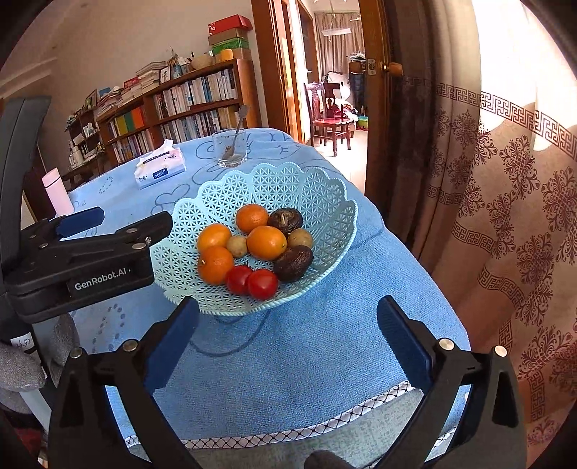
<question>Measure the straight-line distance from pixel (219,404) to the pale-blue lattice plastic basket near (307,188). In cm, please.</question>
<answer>24.3 cm</answer>
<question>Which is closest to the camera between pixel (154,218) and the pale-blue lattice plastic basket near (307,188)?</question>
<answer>pixel (154,218)</answer>
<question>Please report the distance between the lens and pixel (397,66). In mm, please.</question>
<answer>487 mm</answer>
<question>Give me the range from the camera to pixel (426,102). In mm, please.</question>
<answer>675 mm</answer>
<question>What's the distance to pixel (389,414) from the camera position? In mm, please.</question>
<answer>99 mm</answer>
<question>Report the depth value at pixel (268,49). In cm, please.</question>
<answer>103.7 cm</answer>
